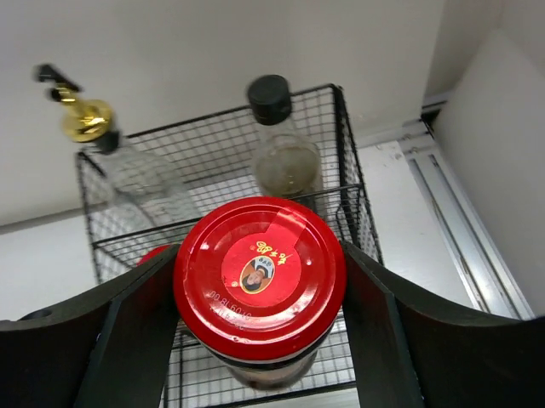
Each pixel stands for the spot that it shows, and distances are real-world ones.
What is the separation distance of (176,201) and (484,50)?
0.426 m

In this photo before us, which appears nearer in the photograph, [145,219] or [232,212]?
[232,212]

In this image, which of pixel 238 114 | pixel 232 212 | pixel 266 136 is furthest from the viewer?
pixel 238 114

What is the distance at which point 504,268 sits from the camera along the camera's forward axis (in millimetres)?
418

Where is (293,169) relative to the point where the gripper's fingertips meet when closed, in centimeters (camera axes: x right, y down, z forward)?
(2.1, -5.0, 13.5)

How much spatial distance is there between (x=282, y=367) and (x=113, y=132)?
8.02 inches

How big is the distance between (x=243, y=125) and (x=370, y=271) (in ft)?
1.386

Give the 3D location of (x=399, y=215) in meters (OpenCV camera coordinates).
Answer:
(0.176, 0.013, 0.470)

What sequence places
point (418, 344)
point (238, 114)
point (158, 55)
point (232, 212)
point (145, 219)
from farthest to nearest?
point (238, 114)
point (158, 55)
point (145, 219)
point (232, 212)
point (418, 344)

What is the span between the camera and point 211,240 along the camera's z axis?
12.0cm

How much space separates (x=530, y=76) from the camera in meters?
0.363

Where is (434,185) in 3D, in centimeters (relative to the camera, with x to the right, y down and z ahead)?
(24.1, -3.1, 50.2)

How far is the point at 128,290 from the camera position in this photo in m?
0.091

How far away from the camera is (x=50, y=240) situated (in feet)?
1.836

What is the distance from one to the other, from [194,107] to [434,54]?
13.44 inches

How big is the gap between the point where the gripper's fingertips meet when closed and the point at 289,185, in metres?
0.147

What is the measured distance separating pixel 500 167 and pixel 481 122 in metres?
0.070

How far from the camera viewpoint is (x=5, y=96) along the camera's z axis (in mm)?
406

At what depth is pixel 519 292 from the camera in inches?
15.75

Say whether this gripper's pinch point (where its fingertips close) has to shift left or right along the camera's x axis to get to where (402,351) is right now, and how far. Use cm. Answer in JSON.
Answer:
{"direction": "right", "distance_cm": 3.2}

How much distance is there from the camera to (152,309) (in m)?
0.102

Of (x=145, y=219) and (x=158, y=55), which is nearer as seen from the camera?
(x=145, y=219)

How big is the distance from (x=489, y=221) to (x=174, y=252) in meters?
0.452

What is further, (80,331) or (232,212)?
(232,212)

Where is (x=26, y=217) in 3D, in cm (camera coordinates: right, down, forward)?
(-44.3, 1.9, 59.6)

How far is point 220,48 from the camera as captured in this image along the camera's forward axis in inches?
15.64

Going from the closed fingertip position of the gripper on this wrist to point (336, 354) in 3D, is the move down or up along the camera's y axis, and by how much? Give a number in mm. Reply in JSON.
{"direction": "down", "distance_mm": 154}
